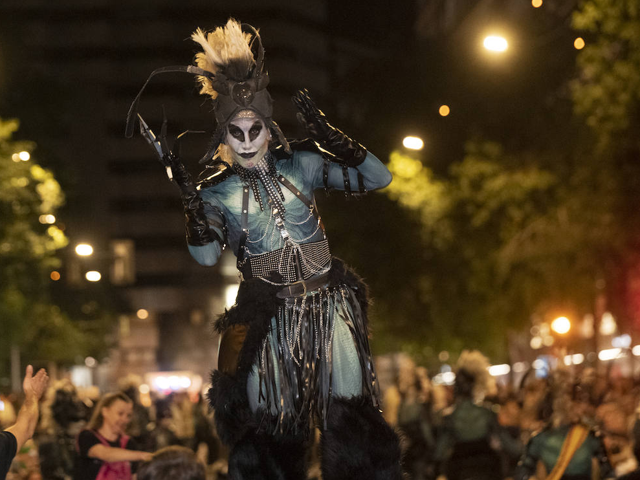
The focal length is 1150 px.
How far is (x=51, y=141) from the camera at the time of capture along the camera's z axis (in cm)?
4017

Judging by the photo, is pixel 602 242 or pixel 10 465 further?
pixel 602 242

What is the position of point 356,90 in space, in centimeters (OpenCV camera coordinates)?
(111, -449, 3474)

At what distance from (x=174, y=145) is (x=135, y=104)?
0.24 metres

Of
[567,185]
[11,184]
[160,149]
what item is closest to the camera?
[160,149]

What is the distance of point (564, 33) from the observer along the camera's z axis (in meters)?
25.7

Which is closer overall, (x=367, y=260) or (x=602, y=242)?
(x=602, y=242)

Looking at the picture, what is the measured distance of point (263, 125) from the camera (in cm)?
473

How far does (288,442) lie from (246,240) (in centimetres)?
85

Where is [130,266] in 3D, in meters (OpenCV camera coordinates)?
(-6.38, 0.88, 38.49)

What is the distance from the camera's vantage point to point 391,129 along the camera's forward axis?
31.6 meters

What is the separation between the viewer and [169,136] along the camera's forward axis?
78106 millimetres

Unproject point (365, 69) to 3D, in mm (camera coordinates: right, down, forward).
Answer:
(1355, -5114, 34669)

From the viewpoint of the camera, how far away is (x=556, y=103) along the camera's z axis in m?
25.1

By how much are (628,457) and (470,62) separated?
17199 mm

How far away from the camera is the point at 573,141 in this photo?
2409cm

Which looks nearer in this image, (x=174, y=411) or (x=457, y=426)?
(x=457, y=426)

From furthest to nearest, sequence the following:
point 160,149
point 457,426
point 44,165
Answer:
point 44,165 > point 457,426 > point 160,149

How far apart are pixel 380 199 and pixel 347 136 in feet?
96.3

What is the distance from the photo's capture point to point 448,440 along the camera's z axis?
1235 centimetres

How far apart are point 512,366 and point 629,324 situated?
1297cm

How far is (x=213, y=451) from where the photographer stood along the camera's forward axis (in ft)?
55.9

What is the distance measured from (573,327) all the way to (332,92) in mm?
15003
